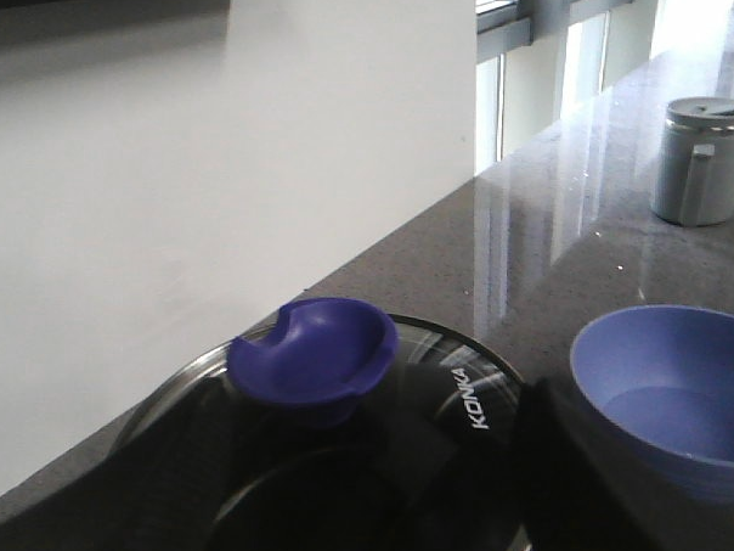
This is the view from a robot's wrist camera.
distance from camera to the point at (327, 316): 9 inches
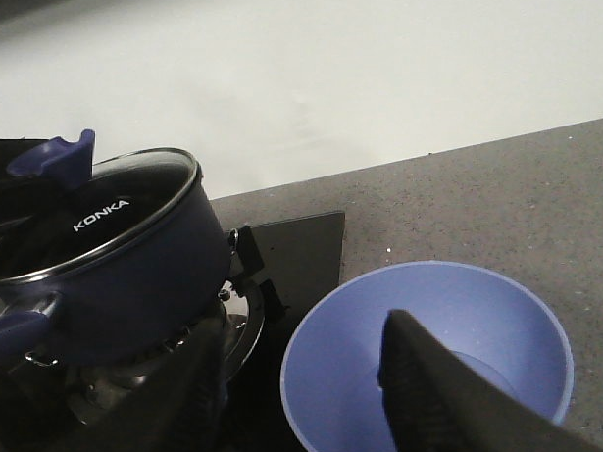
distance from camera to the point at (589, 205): 17 inches
